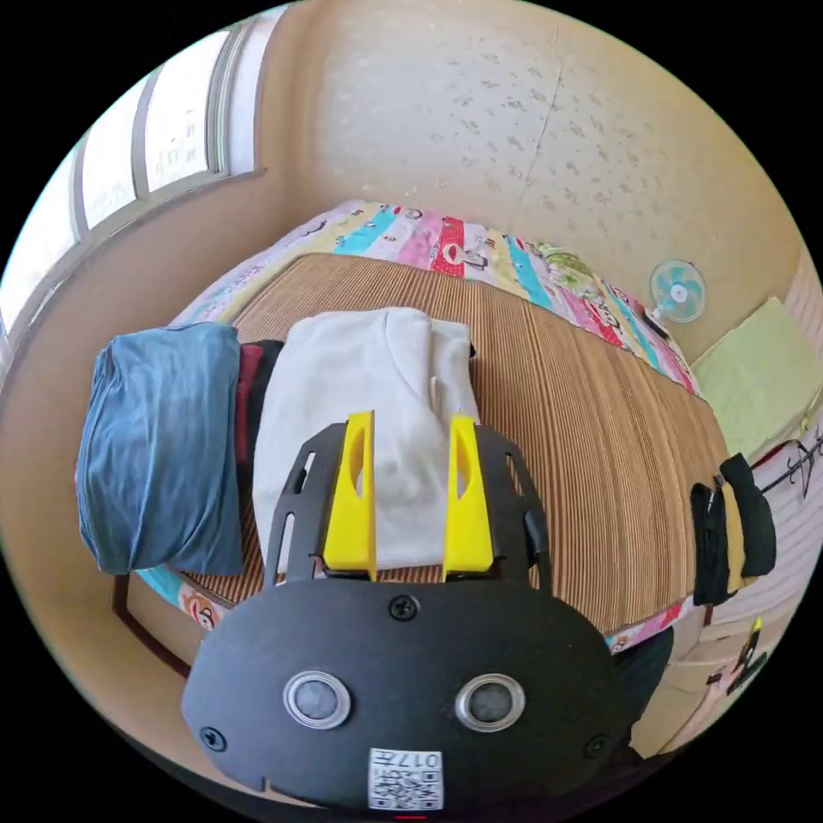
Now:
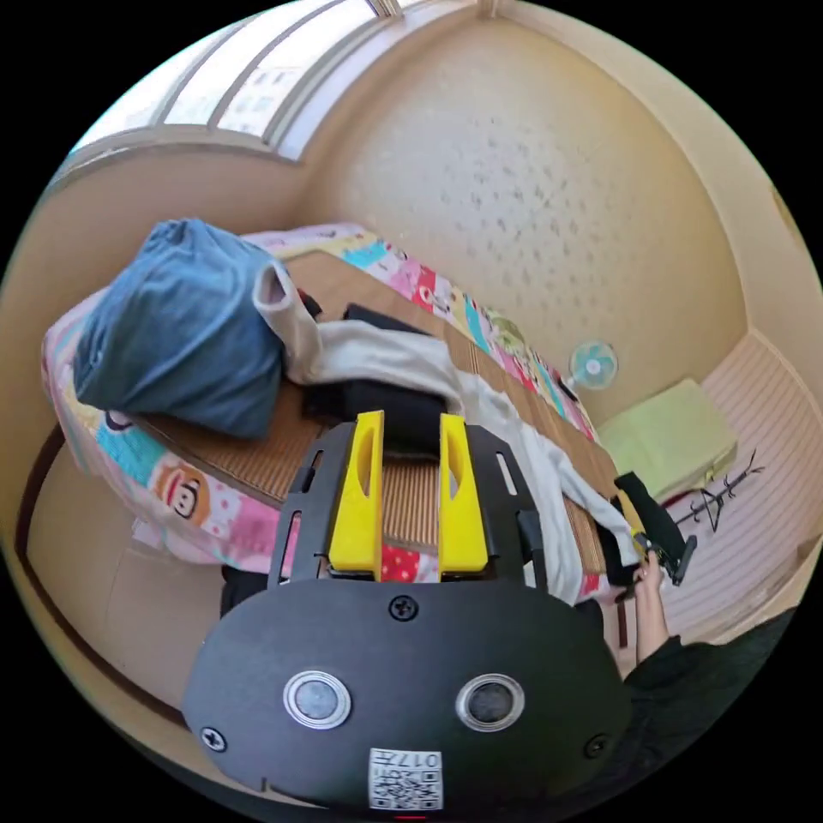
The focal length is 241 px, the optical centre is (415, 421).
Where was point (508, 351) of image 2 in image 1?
[577, 293]
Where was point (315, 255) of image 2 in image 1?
[299, 262]
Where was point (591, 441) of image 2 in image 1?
[691, 392]
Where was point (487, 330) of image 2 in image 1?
[544, 273]
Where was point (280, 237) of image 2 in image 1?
[257, 260]
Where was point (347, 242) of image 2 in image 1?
[342, 227]
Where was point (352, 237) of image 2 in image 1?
[349, 218]
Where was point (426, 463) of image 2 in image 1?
hidden
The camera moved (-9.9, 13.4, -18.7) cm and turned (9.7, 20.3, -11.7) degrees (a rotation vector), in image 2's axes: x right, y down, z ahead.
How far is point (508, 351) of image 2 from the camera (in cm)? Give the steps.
In image 1: (577, 293)
Lens distortion: too large to triangulate
Depth by eye ≈ 137.0 cm
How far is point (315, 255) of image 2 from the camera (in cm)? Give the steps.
In image 1: (299, 262)
Lens distortion: too large to triangulate
Depth by eye ≈ 76.7 cm
